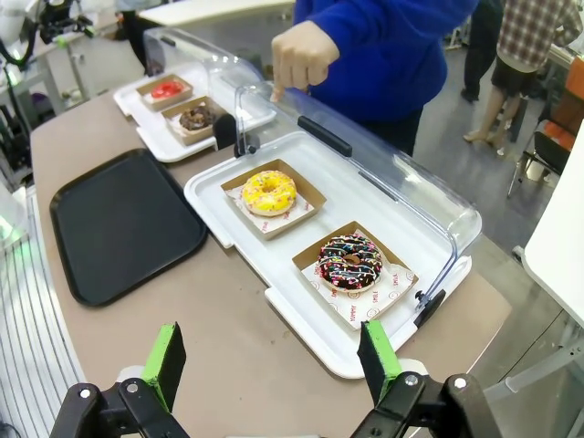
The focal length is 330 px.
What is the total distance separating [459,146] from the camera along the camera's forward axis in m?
2.290

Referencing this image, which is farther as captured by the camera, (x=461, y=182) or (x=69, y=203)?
(x=461, y=182)

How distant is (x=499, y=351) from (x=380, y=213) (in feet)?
3.809

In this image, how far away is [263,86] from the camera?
52.8cm

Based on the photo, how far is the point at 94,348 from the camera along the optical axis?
1.322 feet

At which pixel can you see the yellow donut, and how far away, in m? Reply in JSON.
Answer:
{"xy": [269, 192], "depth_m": 0.568}

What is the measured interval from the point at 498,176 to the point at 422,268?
6.884ft

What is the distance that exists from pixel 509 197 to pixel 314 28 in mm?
2149

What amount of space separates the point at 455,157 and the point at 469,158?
0.430ft

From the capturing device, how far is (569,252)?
1.682 ft

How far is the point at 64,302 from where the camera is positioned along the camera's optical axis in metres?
0.445

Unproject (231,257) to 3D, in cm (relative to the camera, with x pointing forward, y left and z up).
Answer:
(51.4, 9.7, -5.1)

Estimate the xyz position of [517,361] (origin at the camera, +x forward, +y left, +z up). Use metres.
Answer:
(1.161, -1.026, -0.619)

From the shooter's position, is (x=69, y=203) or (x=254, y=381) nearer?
(x=254, y=381)

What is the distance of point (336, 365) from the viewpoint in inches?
14.89

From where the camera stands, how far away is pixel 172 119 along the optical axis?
2.504 ft

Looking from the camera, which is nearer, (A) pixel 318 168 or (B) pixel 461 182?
(A) pixel 318 168

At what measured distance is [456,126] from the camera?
8.103 ft
